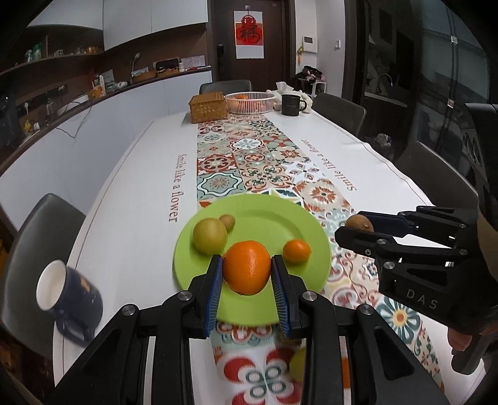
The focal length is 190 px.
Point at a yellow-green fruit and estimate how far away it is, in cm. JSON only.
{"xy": [210, 236], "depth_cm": 24.0}
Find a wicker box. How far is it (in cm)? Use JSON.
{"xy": [208, 106], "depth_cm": 69.5}
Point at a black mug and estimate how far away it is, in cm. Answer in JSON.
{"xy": [291, 102], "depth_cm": 72.5}
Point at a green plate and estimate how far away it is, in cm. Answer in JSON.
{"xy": [268, 220], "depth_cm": 30.7}
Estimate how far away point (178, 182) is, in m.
0.41
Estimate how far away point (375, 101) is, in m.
1.51
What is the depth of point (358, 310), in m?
0.06
